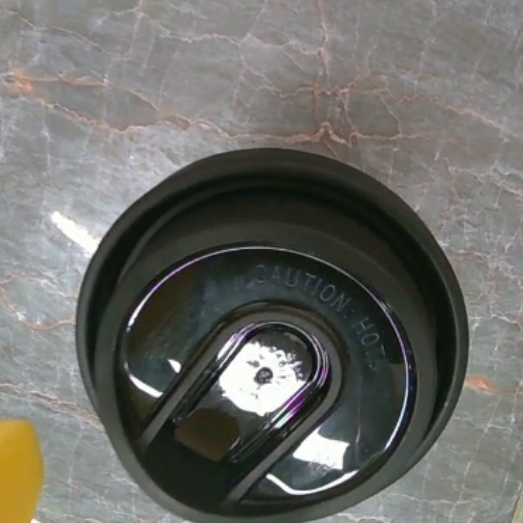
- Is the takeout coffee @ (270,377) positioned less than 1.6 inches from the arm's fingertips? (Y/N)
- Y
